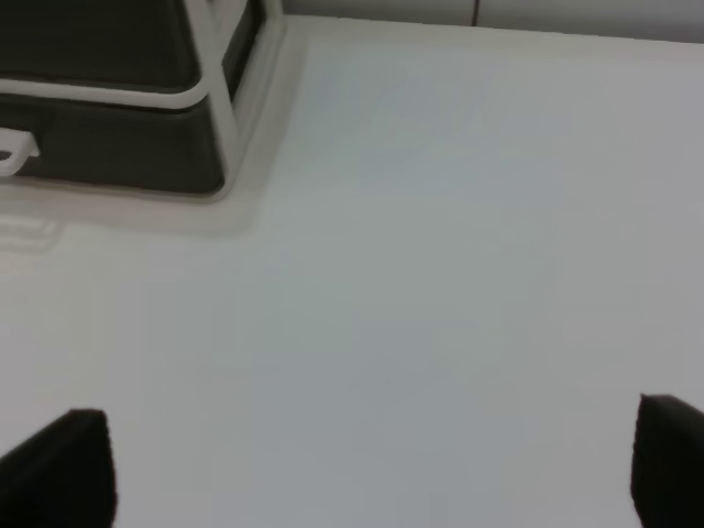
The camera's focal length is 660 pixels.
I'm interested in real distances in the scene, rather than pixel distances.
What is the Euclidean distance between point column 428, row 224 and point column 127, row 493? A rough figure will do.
26 centimetres
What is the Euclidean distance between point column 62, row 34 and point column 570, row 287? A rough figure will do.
35 centimetres
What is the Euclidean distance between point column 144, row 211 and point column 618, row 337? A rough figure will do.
33 centimetres
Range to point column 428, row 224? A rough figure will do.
47 centimetres
